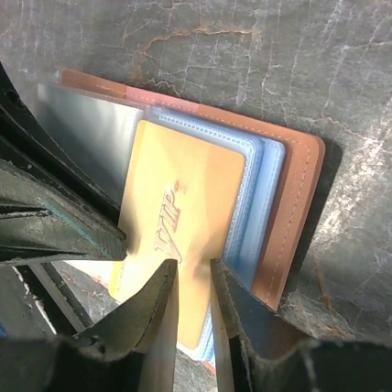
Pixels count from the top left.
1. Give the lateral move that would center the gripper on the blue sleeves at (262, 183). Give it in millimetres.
23 mm right
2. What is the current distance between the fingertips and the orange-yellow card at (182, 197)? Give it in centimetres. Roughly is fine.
~3 cm
